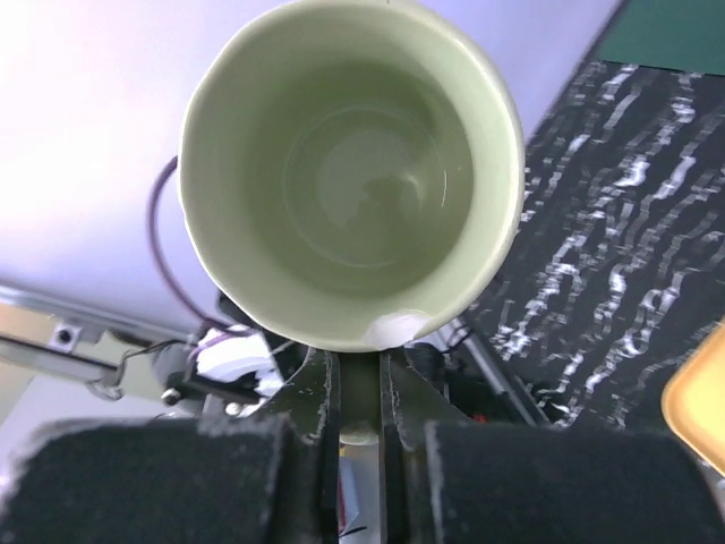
How far back from the lens is pixel (x=679, y=30)?
[A] 0.383m [B] 0.765m [C] 0.542m [D] 1.081m
Answer: [C] 0.542m
How far back from the lens is pixel (x=612, y=19)?
[A] 0.652m [B] 2.654m [C] 1.316m [D] 5.353m
Answer: [A] 0.652m
How far back from the lens is pixel (x=356, y=37)?
[A] 0.111m [B] 0.077m [C] 0.053m
Answer: [A] 0.111m
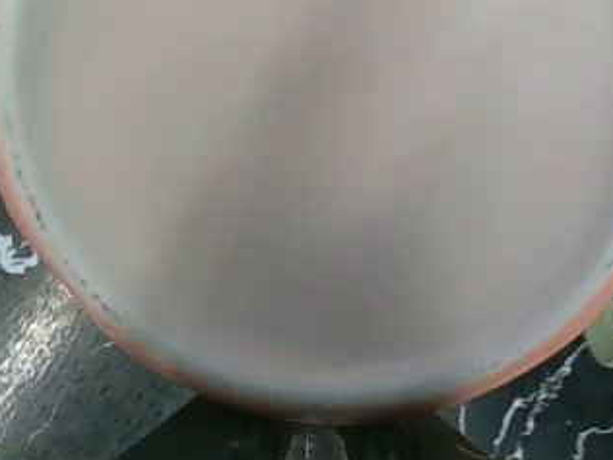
How far back from the lens is pixel (x=194, y=233)?
[A] 0.092m [B] 0.052m
Answer: [A] 0.092m
How far back from the lens is pixel (x=262, y=164)?
[A] 0.167m [B] 0.090m [C] 0.581m [D] 0.312m
Answer: [B] 0.090m
How far back from the lens is pixel (x=408, y=0)?
[A] 0.085m [B] 0.161m
Answer: [A] 0.085m
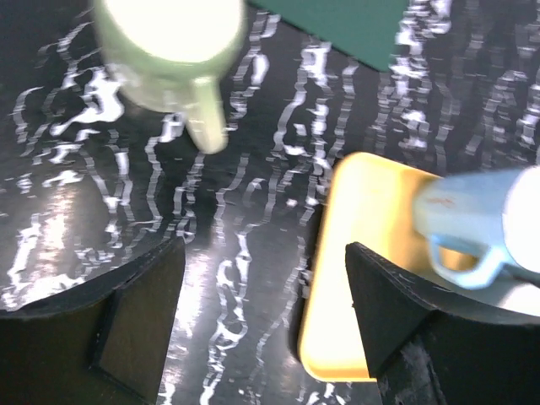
How far back from the lens is pixel (x=229, y=110)?
[A] 0.277m [B] 0.142m
Answer: [A] 0.277m
How far back from the lens is pixel (x=154, y=379)?
[A] 0.025m [B] 0.052m [C] 0.109m [D] 0.012m
Answer: [C] 0.109m
How far back from the lens is pixel (x=423, y=156)?
[A] 0.359m [B] 0.247m [C] 0.521m
Answer: [A] 0.359m
